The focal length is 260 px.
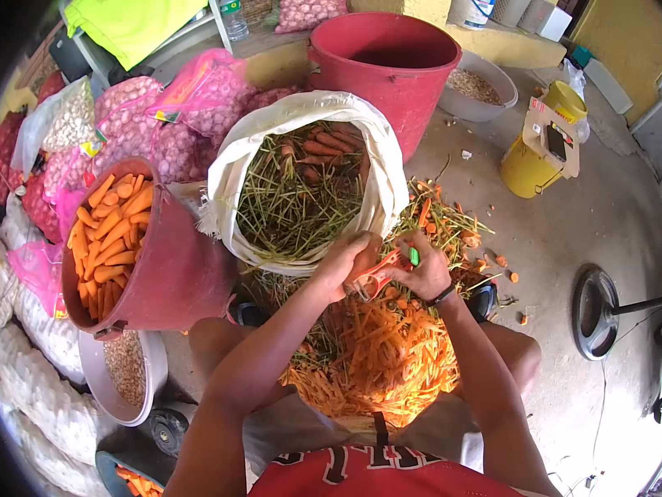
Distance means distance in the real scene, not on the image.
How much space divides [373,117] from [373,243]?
265 millimetres

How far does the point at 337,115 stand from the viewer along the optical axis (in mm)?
446

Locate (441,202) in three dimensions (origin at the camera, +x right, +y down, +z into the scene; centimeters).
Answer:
(45.1, -19.1, 96.8)

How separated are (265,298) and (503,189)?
1.172 metres

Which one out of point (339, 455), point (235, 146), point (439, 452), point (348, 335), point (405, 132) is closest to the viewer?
point (339, 455)

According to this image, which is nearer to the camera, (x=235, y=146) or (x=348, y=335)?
(x=235, y=146)

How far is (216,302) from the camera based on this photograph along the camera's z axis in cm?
78.9

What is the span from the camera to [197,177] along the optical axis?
902 millimetres

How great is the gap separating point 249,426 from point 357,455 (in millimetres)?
181

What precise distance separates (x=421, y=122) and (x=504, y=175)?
1.863ft

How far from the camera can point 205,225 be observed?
657 mm

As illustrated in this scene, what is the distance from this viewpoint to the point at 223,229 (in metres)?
0.546

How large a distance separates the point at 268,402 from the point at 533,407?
1.183m

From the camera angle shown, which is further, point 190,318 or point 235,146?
point 190,318

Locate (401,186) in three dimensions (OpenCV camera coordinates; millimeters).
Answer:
(147, -131, 510)

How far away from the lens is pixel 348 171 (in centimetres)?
72.2

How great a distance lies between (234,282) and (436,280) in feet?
2.378

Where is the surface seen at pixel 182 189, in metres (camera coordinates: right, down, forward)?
(-0.574, -0.224, 0.845)

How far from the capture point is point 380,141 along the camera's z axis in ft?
1.477

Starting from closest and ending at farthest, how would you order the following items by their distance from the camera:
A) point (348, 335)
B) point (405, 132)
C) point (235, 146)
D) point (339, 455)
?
point (339, 455) → point (235, 146) → point (348, 335) → point (405, 132)

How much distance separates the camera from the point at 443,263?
38.8cm

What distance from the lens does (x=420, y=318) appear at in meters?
0.634
